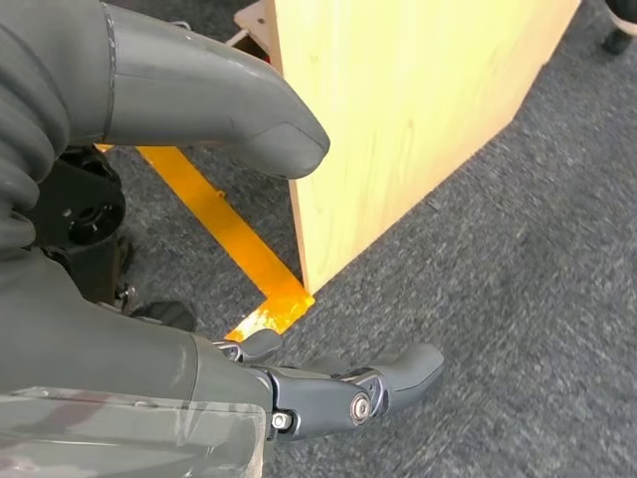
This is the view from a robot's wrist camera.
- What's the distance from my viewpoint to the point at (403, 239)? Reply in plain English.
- 80.1cm.
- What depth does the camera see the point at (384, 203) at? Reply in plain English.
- Depth: 68.9cm.
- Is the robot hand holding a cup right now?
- No, there is no cup in the robot hand.
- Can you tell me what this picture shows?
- A grey robotic hand reaches over a dark grey carpet marked with orange tape, next to a pale wooden panel.
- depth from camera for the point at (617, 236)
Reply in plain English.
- The point at (617, 236) sits about 80.3cm away.
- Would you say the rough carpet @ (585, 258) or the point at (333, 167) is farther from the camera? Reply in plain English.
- My answer is the rough carpet @ (585, 258).
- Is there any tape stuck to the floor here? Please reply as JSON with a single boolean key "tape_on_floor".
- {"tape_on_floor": true}
